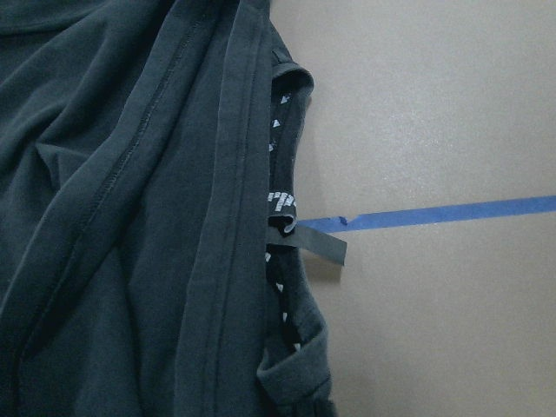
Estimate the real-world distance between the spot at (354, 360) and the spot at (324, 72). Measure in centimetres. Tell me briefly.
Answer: Going straight from the spot at (354, 360) to the spot at (324, 72) covers 19.9 centimetres.
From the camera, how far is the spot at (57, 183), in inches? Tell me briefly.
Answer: The spot at (57, 183) lies at roughly 10.4 inches from the camera.
